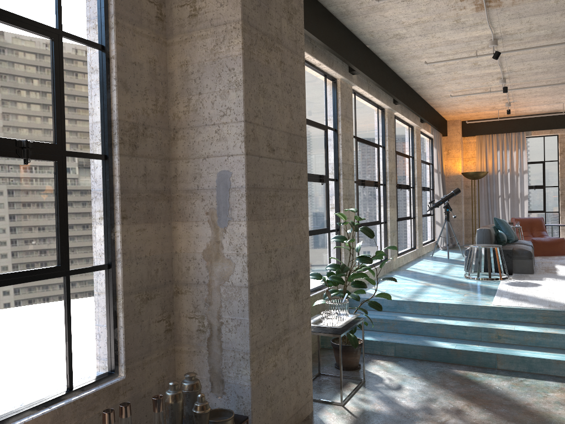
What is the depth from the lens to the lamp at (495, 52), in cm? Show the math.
Edge pixels: (492, 39), (497, 60)
Physical size parallel to the image plane ≈ 27.3 cm
Apparent size = √((497 - 492)² + (60 - 39)²) = 22 px
Focal length ≈ 490 px
Distance from the camera = focal length · physical size / apparent size = 490 · 27.3 / 22 = 608.0 cm
